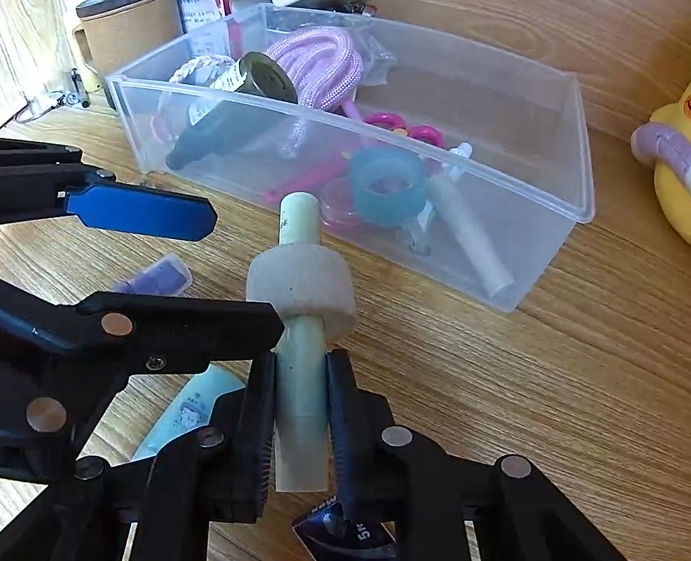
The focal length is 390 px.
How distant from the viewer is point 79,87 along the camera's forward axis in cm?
32.8

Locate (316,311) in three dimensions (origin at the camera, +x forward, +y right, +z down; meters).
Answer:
(0.120, -0.009, 0.010)

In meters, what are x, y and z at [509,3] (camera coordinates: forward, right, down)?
(0.264, 0.158, -0.244)

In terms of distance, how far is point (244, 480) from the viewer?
0.07 metres

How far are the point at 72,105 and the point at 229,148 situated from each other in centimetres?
29.6

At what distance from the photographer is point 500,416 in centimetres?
15.1

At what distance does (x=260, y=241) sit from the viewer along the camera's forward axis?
8.07 inches

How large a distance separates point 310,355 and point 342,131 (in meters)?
0.09

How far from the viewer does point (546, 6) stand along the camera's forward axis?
24.9 centimetres

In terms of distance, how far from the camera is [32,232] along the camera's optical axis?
203mm

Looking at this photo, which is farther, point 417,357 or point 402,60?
point 402,60

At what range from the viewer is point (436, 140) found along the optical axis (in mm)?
254

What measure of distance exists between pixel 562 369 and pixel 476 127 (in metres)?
0.19

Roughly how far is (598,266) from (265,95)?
214 millimetres

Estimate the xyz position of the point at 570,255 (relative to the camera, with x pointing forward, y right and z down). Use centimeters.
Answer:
(20.7, 13.7, -1.4)

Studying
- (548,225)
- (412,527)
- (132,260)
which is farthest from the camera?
(132,260)

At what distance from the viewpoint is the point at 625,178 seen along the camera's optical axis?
0.26m

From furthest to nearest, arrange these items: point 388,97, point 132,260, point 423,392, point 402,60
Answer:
point 388,97
point 402,60
point 132,260
point 423,392

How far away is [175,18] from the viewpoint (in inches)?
10.15

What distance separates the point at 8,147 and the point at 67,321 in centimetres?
10.2

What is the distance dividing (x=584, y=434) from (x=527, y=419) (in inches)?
1.28

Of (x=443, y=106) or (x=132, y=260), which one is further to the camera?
(x=443, y=106)

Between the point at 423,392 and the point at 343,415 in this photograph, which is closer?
the point at 343,415
